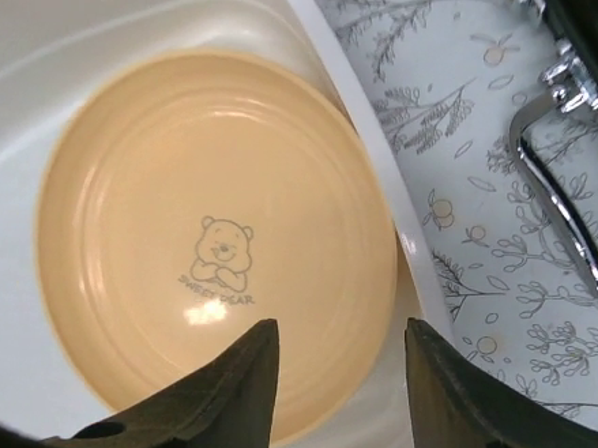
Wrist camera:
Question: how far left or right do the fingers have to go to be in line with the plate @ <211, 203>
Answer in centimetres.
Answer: Left 7.1 centimetres.

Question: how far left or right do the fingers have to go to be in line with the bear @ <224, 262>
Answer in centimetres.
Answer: Left 6.5 centimetres.

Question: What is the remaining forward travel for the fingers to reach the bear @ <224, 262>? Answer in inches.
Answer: 4.1 inches.

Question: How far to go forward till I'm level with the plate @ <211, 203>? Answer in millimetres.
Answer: 126 millimetres.

